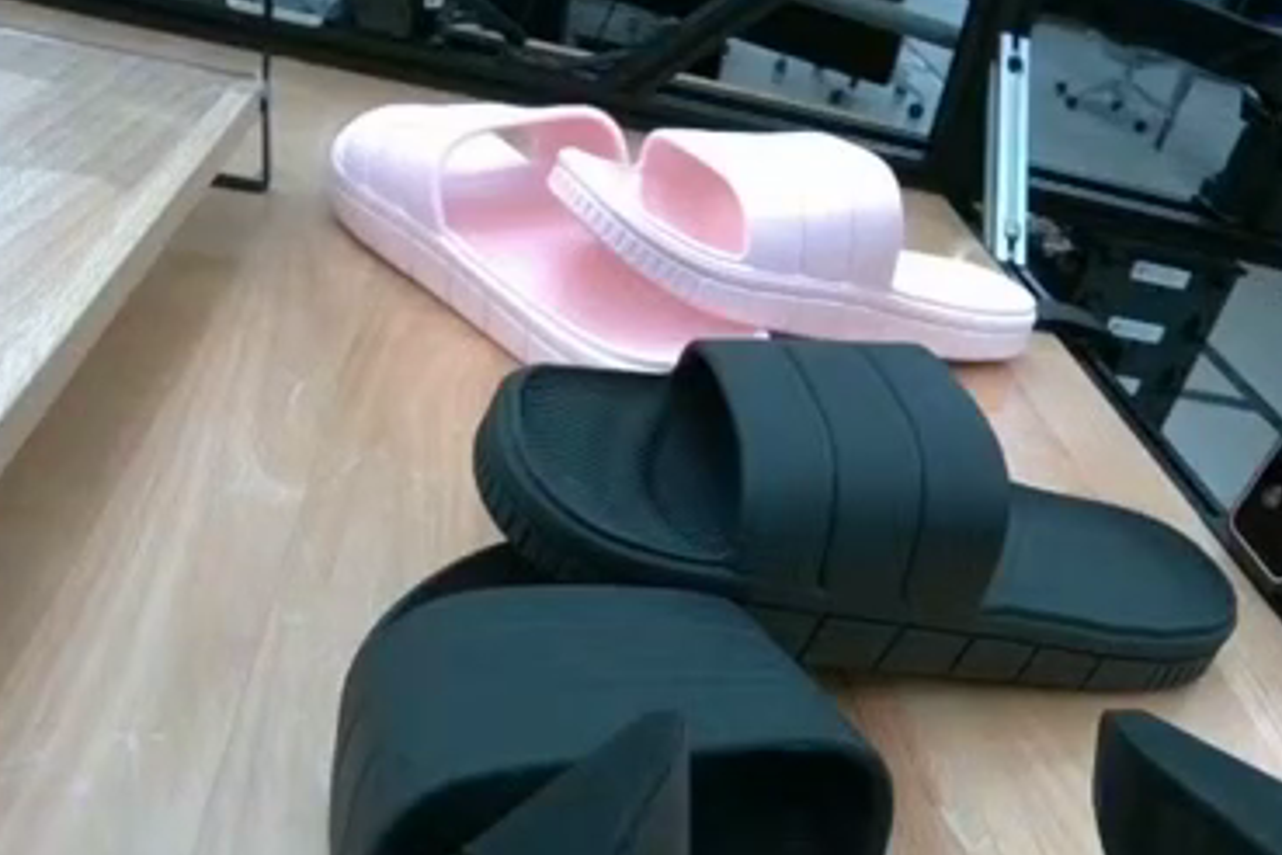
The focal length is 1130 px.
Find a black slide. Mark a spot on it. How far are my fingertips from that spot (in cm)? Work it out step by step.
Where the fingertips would meet: pixel (896, 750), depth ≈ 11.0 cm
Black slide: pixel (776, 477), depth ≈ 25.8 cm
Ahead = object depth − fingertip depth = 25.8 − 11.0 = 14.8 cm
Right of the fingertips ≈ -1.4 cm
Down from the fingertips ≈ -3.6 cm
Distance = √(ahead² + right² + down²) = √(14.8² + (-1.4)² + (-3.6)²) = 15.3 cm
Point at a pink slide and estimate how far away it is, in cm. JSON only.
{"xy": [446, 199], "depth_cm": 43.3}
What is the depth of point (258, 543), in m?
0.293
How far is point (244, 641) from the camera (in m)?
0.264
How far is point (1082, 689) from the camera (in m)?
0.326
